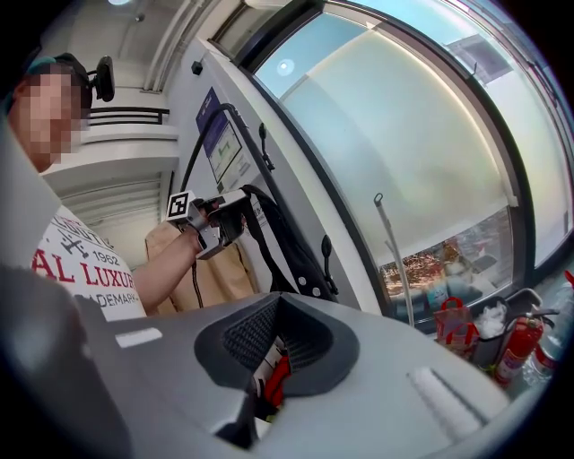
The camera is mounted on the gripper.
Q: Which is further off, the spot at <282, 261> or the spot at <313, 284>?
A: spot at <282, 261>
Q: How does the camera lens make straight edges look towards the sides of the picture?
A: Curved, like a fisheye view
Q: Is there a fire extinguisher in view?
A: Yes, a red one
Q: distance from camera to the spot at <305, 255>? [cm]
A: 25.9
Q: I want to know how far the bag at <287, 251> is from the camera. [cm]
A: 27.7
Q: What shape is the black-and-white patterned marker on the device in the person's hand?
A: Square
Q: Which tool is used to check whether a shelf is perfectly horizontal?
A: A spirit level
